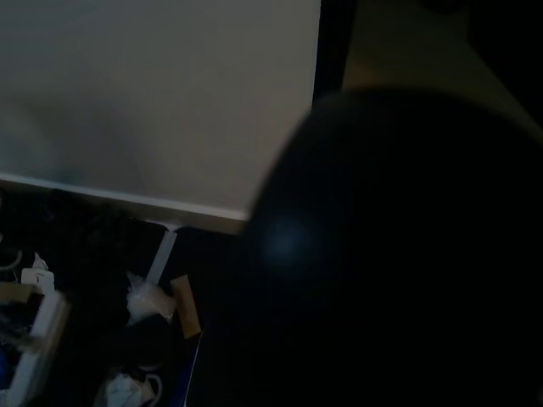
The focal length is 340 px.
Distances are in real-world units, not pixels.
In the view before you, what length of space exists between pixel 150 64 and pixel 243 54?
0.379 feet

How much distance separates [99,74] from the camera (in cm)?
41.5

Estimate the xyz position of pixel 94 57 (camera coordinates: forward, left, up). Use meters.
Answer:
(0.392, 0.201, 0.160)

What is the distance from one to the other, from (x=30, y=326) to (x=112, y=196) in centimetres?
28.2

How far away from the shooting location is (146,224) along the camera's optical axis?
0.756 meters

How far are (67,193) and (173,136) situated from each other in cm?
38.0

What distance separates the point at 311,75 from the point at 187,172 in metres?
0.307

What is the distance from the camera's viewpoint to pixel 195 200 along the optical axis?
0.674m

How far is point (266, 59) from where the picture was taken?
34.3 centimetres

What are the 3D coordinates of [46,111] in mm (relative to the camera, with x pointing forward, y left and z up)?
(506, 331, 126)

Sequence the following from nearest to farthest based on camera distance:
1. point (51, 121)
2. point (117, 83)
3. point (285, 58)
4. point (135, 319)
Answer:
point (285, 58)
point (117, 83)
point (51, 121)
point (135, 319)

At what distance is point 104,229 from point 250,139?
42.4 cm

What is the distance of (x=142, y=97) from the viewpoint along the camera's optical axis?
435mm

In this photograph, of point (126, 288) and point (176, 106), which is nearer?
point (176, 106)

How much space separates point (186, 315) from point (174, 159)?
0.303 metres

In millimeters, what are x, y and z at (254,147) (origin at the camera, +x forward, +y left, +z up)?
(478, 23, 68)

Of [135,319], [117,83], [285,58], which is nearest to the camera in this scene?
[285,58]

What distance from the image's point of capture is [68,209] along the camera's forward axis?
0.708 meters

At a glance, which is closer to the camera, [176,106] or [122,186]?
[176,106]

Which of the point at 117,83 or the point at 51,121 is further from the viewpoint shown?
the point at 51,121

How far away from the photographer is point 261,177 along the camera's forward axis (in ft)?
1.788

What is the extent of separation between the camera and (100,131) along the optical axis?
52.2 centimetres

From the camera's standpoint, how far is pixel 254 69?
14.00 inches
